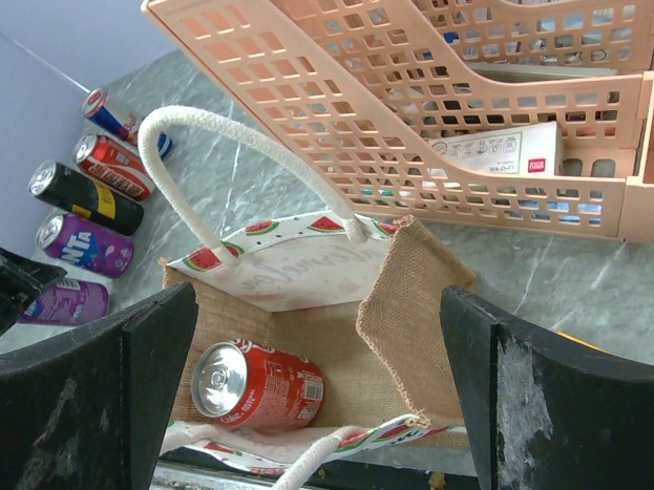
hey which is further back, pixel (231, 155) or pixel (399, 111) pixel (231, 155)
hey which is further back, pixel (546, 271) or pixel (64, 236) pixel (64, 236)
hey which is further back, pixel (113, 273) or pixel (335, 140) pixel (113, 273)
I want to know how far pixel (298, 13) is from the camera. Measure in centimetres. about 31.3 cm
